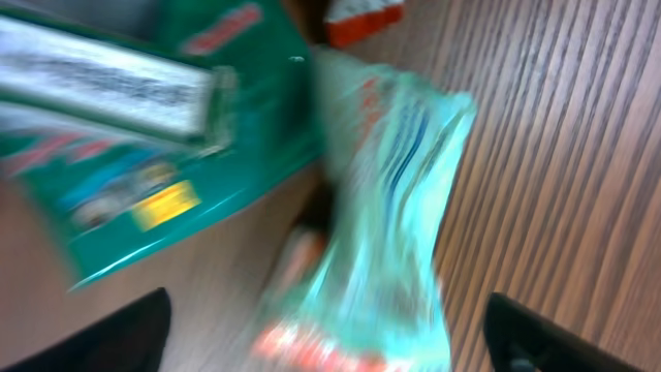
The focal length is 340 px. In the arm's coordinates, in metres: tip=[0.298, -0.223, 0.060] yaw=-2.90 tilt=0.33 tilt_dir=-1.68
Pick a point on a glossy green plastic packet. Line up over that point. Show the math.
Glossy green plastic packet: pixel (354, 319)
Spot straight below the gripper: (311, 240)
Error right in the image ≈ 0.016 m
Error up in the image ≈ -0.024 m
Image right, in the arm's axes = (cos(yaw), sin(yaw)) = (cos(-2.90), sin(-2.90)) = (-0.971, -0.239)
Image up, in the arm's axes = (-sin(yaw), cos(yaw)) = (0.239, -0.971)
Move = error right × image right + error up × image up = 0.016 × (-0.971, -0.239) + (-0.024) × (0.239, -0.971) = (-0.021, 0.019) m
Target = tip + move = (0.298, -0.223) + (-0.021, 0.019) = (0.277, -0.204) m
Distance to move = √((-0.021)² + 0.019²) = 0.028 m
Lined up before moving (within 0.02 m)? 0.028 ≥ 0.02, so no
